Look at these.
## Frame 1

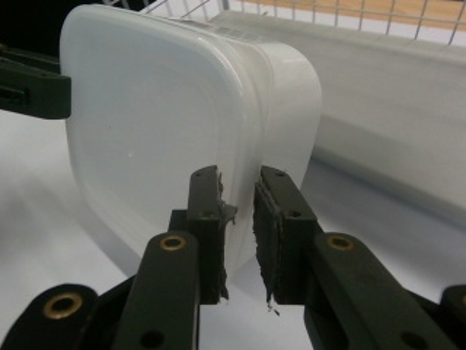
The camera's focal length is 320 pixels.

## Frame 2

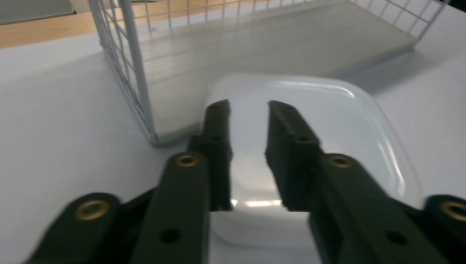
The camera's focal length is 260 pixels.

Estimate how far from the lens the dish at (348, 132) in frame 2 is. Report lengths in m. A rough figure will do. Estimated at 0.25 m.
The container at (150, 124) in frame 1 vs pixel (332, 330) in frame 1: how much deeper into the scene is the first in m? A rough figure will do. 0.08 m.
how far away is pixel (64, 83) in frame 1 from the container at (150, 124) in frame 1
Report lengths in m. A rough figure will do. I'd say 0.06 m.
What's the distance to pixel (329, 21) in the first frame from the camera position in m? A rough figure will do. Its depth is about 0.35 m.
